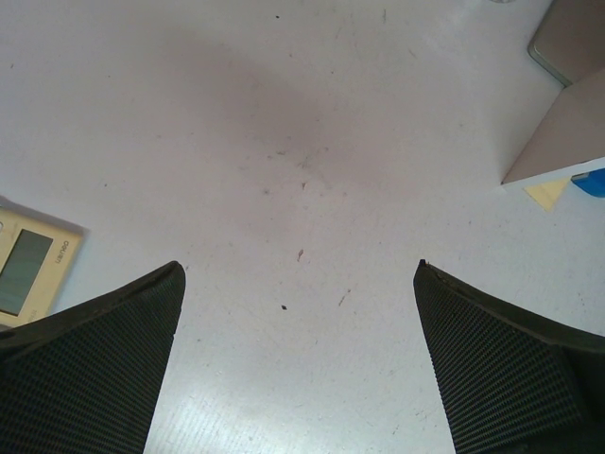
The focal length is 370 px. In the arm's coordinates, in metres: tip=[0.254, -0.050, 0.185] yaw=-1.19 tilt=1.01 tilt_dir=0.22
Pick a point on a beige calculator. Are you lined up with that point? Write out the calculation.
Beige calculator: at (39, 250)
Where the gripper would land if lowered straight down: (250, 270)
Error right in the image ≈ -0.159 m
Error up in the image ≈ 0.014 m
Image right, in the arm's axes = (cos(yaw), sin(yaw)) = (cos(-1.19), sin(-1.19)) = (0.372, -0.928)
Image up, in the arm's axes = (-sin(yaw), cos(yaw)) = (0.928, 0.372)
Move = error right · image right + error up · image up = -0.159 · (0.372, -0.928) + 0.014 · (0.928, 0.372) = (-0.046, 0.153) m
Target = tip + move = (0.254, -0.050) + (-0.046, 0.153) = (0.208, 0.103) m
Distance to move = √((-0.046)² + 0.153²) = 0.160 m
Lined up (within 0.02 m)? 0.160 ≥ 0.02, so no
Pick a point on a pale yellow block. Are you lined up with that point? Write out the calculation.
Pale yellow block: at (546, 193)
Where the gripper would land if lowered straight down: (250, 270)
Error right in the image ≈ 0.315 m
Error up in the image ≈ 0.082 m
Image right, in the arm's axes = (cos(yaw), sin(yaw)) = (cos(-1.19), sin(-1.19)) = (0.372, -0.928)
Image up, in the arm's axes = (-sin(yaw), cos(yaw)) = (0.928, 0.372)
Move = error right · image right + error up · image up = 0.315 · (0.372, -0.928) + 0.082 · (0.928, 0.372) = (0.193, -0.262) m
Target = tip + move = (0.254, -0.050) + (0.193, -0.262) = (0.447, -0.312) m
Distance to move = √(0.193² + (-0.262)²) = 0.325 m
Lined up (within 0.02 m)? 0.325 ≥ 0.02, so no
